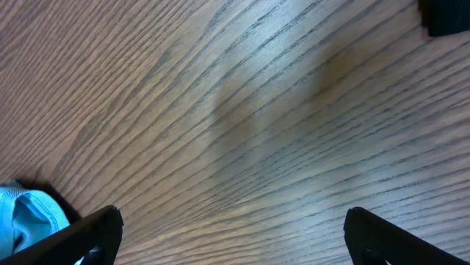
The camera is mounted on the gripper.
> What lateral correction lines the TCP up with the blue shirt seen at <26, 216>? I need it in inches.
8.3 left
> how far do the fingers have to go forward to get to the blue shirt seen at <26, 216>
I need it in inches. Just the number.
4.3
